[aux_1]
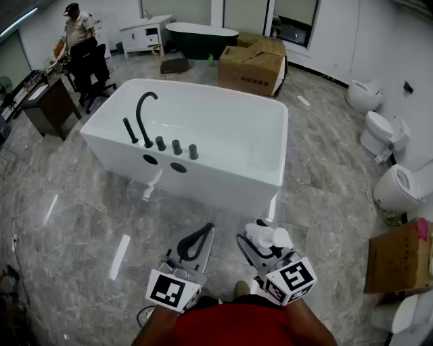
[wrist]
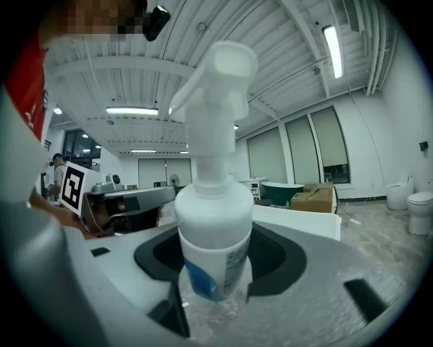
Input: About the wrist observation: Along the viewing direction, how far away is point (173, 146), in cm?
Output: It's roughly 486 cm from the lens.
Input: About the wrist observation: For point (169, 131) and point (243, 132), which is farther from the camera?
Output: Point (243, 132).
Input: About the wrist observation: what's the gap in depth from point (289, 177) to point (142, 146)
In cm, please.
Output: Point (142, 146) is 129 cm farther back.
